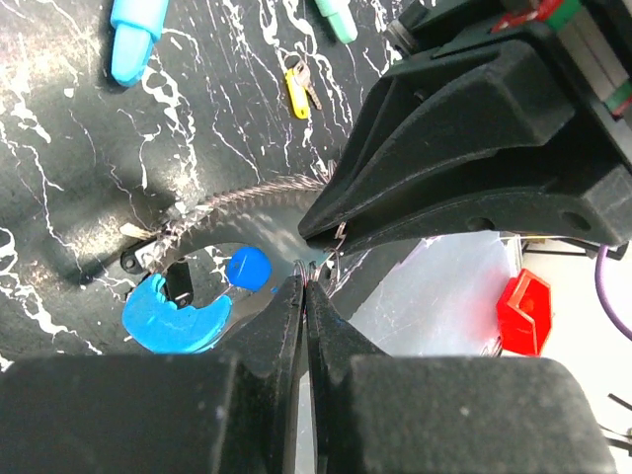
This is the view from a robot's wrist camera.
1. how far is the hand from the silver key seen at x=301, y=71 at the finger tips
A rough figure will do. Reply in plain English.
The silver key seen at x=301, y=71 sits 304 millimetres from the gripper's fingertips.
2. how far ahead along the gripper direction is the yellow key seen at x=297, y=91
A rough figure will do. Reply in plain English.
The gripper's remaining advance to be level with the yellow key seen at x=297, y=91 is 280 millimetres.
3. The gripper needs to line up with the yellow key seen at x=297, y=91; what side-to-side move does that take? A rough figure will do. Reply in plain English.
Seen from the wrist camera, the yellow key seen at x=297, y=91 is offset from the fingertips by 10 millimetres left.
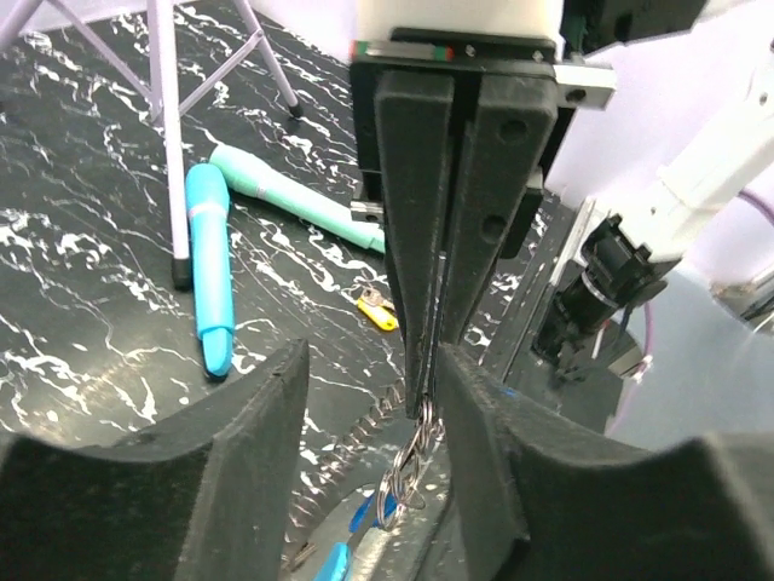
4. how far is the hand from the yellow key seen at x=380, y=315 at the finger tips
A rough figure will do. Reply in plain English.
The yellow key seen at x=380, y=315 sits 349 millimetres from the gripper's fingertips.
